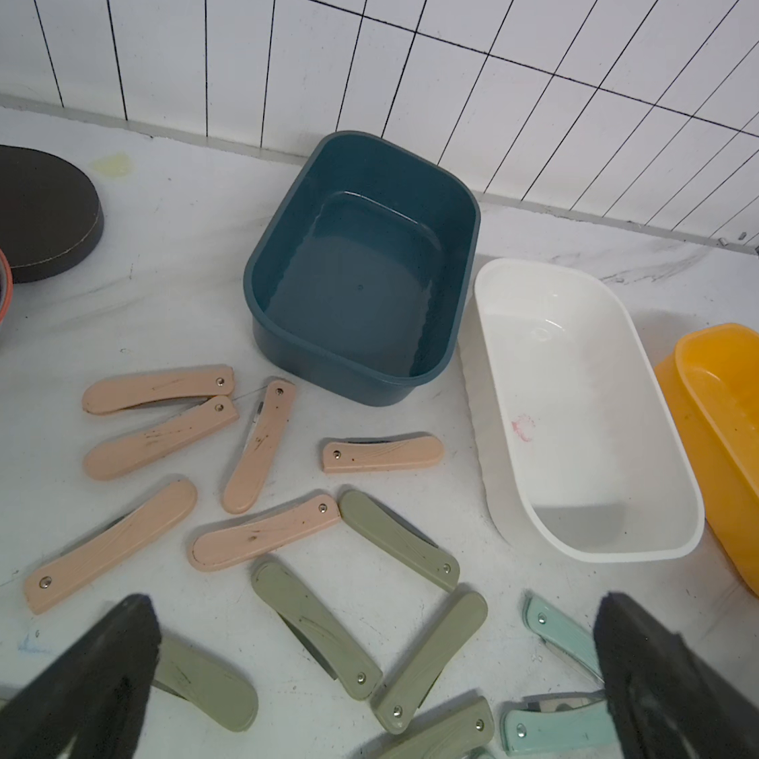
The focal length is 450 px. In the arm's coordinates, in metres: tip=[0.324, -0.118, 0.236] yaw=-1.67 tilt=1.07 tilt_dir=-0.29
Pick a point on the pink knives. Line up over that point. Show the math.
Pink knives: pixel (162, 437)
Where the gripper would land: (250, 648)
Offset right in the picture ≈ -0.074 m
Offset up in the picture ≈ 0.113 m
Picture right, in the arm's axes = (cos(yaw), sin(yaw)) = (cos(-1.67), sin(-1.67)) = (-0.099, -0.995)
Picture up, in the arm's axes = (-sin(yaw), cos(yaw)) = (0.995, -0.099)
Move = offset right × picture right + offset up × picture up = -0.074 × (-0.099, -0.995) + 0.113 × (0.995, -0.099) = (0.120, 0.062) m
Goal = tip + move = (0.324, -0.118) + (0.120, 0.062) = (0.444, -0.056) m
Distance to move = √(0.120² + 0.062²) = 0.135 m
Lined up before the move (within 0.02 m)? 0.135 ≥ 0.02, so no
